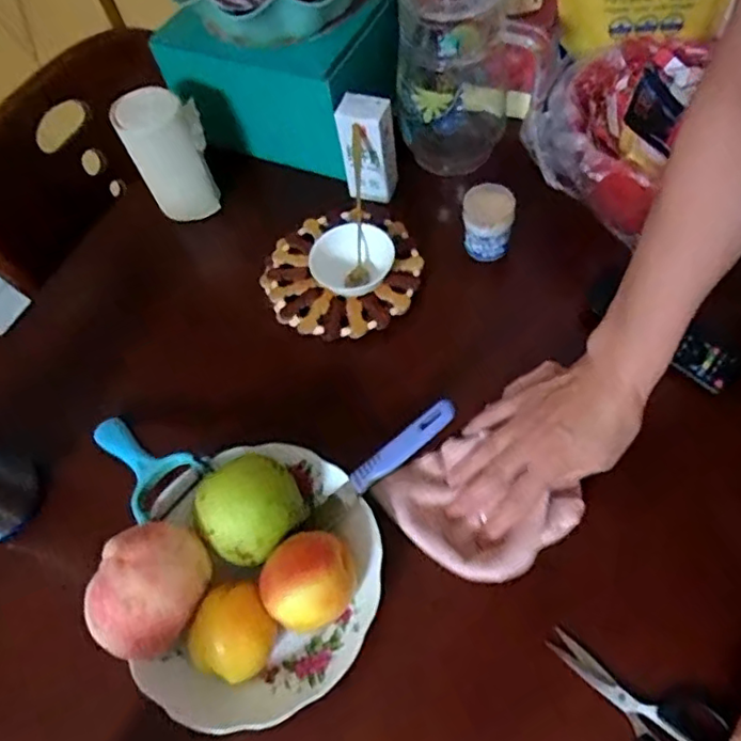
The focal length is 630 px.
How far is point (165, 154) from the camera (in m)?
0.679
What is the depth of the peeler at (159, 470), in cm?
54.0
